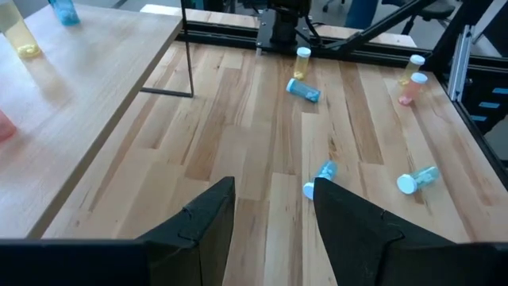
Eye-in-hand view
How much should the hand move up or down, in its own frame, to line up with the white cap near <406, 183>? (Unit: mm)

down 120 millimeters

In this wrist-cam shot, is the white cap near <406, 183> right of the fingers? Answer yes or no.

yes

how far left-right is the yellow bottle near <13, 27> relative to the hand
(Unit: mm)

left 264 millimeters

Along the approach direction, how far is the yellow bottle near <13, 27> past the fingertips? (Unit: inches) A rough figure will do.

8 inches

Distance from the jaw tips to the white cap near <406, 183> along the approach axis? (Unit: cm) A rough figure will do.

23 centimeters

